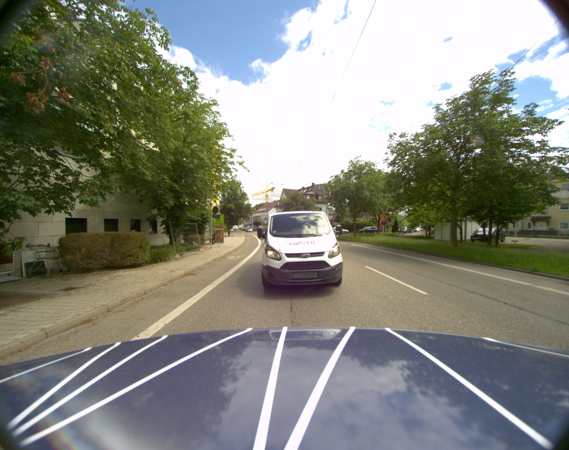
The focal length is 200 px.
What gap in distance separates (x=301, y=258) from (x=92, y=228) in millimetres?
9850

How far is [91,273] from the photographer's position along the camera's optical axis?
702cm

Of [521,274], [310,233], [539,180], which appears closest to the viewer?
[310,233]

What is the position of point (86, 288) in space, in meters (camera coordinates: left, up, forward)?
(5.92, -1.81, 5.94)

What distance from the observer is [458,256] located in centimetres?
944

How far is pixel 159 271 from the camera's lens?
324 inches

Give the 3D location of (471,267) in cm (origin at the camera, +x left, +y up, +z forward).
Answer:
(-751, -163, 807)

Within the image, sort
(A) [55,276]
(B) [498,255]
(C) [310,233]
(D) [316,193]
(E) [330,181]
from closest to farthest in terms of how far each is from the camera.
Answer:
(C) [310,233] < (A) [55,276] < (B) [498,255] < (E) [330,181] < (D) [316,193]

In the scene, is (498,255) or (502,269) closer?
(502,269)

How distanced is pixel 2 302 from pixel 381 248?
16.7m

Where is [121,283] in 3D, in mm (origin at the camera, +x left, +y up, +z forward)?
(5313, -1810, 6484)

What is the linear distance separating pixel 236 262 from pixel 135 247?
4.11 metres

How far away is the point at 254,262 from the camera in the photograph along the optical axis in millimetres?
9751

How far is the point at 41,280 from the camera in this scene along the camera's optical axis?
669 cm

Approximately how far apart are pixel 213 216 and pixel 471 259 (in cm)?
1674

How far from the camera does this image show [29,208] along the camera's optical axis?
384 cm

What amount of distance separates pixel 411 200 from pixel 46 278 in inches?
759

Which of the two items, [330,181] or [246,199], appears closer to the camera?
[330,181]

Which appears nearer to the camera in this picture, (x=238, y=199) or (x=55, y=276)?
(x=55, y=276)

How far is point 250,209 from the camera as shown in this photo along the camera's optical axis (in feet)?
114

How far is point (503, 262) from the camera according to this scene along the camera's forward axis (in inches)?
301

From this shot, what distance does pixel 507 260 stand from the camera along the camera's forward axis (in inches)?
317

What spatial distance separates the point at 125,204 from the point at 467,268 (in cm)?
1608
